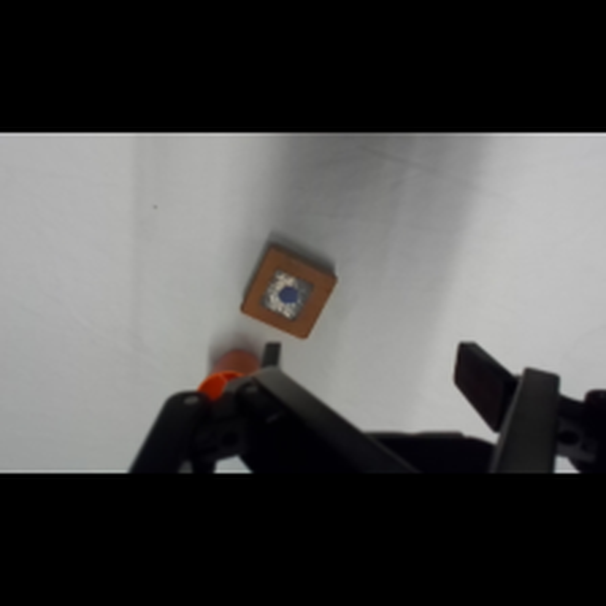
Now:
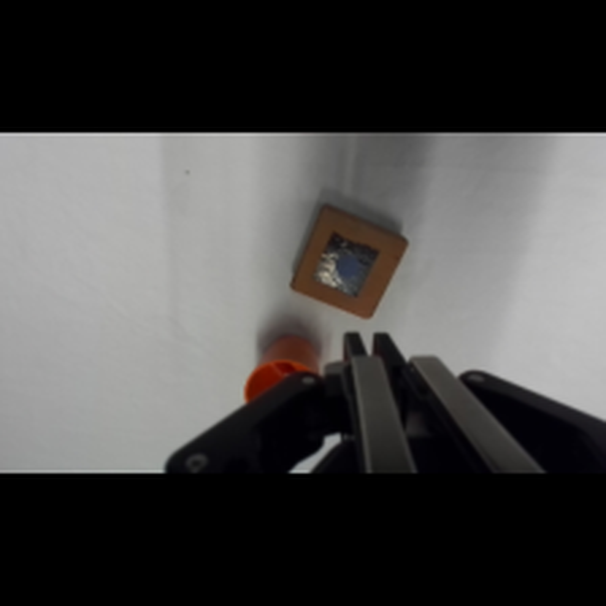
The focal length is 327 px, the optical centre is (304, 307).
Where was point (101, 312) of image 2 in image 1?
[63, 323]
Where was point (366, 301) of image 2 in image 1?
[303, 325]
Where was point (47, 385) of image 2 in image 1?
[0, 390]
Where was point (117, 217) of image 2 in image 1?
[87, 240]
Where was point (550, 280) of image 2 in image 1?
[449, 313]
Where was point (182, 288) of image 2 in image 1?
[143, 305]
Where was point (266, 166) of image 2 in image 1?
[224, 208]
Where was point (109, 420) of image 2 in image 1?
[61, 425]
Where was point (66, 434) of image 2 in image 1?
[15, 438]
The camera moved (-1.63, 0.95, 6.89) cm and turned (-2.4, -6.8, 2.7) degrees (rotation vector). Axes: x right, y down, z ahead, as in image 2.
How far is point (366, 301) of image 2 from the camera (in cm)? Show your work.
In image 1: (303, 325)
Lens distortion: small
Corrected for the turn = (303, 325) rotated by (2.4, 6.8, -2.7) degrees = (342, 310)
Parallax in x = 342 - 366 = -24 px
Pixels from centre = 342 - 304 = 38 px
Depth = (focal length × move right - pixels from centre × move ahead) / parallax = (327 × (-1.63) - 38 × 6.89) / (-24) = (-533.01 - 261.82) / (-24) = -794.83 / (-24) = 33.1 cm
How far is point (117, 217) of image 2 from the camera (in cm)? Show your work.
In image 1: (87, 240)
Lens distortion: small
Corrected for the turn = (87, 240) rotated by (2.4, 6.8, -2.7) degrees = (135, 239)
Parallax in y = 239 - 217 = 22 px
Pixels from centre = 239 - 307 = -68 px
Depth = (focal length × move down - pixels from centre × move ahead) / parallax = (327 × 0.95 - (-68) × 6.89) / 22 = (310.65 - (-468.52)) / 22 = 779.17 / 22 = 35.4 cm
